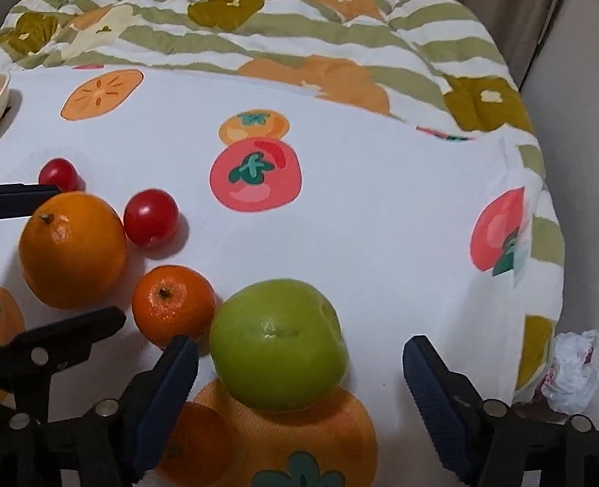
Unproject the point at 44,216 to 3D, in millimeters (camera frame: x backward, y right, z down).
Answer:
(-119, -117, -13)

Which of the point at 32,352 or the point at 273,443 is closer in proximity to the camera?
the point at 32,352

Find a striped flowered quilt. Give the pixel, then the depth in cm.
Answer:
(297,25), 61.3 cm

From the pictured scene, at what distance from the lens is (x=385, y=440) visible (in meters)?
0.127

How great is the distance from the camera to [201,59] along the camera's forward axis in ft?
1.924

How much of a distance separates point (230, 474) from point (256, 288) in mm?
86

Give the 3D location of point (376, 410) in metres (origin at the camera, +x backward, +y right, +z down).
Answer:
(-0.135, 0.036, 0.076)

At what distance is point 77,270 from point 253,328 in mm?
87

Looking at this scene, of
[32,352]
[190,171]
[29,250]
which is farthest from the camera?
[190,171]

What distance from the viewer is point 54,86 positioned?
26.5 centimetres

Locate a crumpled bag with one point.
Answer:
(571, 370)

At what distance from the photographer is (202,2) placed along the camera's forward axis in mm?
743

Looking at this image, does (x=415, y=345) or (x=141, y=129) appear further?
(x=141, y=129)

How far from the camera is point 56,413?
0.119 m

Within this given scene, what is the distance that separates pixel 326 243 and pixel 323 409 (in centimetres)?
8.7

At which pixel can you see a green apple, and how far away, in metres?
[277, 344], 0.102 metres

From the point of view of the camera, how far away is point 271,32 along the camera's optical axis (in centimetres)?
62.8

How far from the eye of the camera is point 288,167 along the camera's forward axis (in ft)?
0.675

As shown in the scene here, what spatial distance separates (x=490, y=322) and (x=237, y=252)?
129 millimetres

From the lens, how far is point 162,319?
0.125 metres
